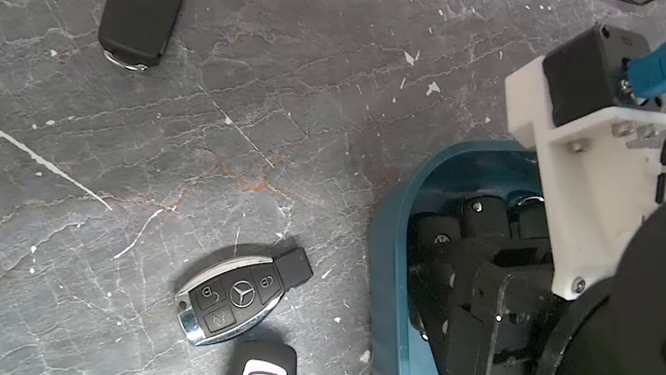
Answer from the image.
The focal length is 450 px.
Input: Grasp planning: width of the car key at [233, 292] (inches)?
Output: approximately 1.4in
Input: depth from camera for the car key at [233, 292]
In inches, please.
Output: approximately 9.3in
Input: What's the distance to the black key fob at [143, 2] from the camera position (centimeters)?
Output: approximately 23.8cm
